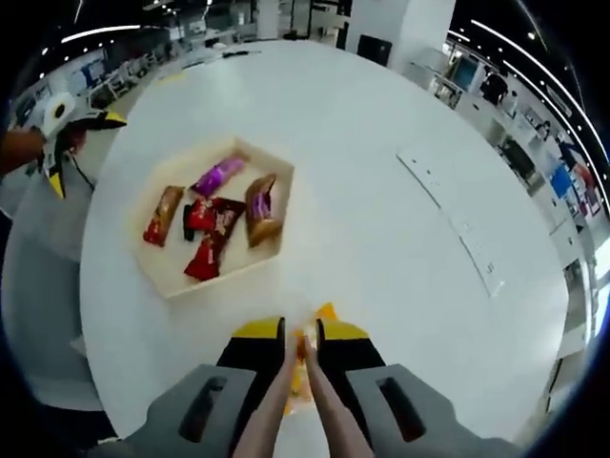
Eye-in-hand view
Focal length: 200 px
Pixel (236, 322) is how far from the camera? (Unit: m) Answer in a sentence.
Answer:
Pixel (236, 322) has a depth from the camera of 0.173 m.
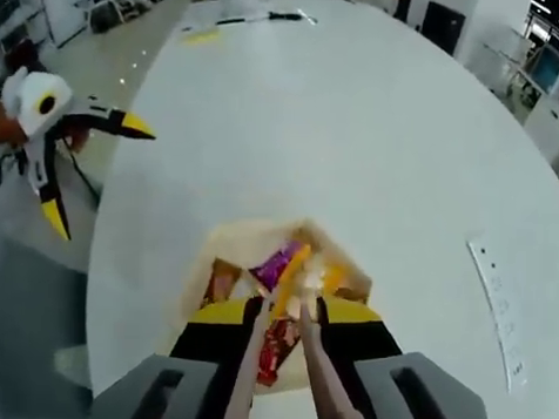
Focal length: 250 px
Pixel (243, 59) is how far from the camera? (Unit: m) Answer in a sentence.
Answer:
Pixel (243, 59) has a depth from the camera of 0.583 m.
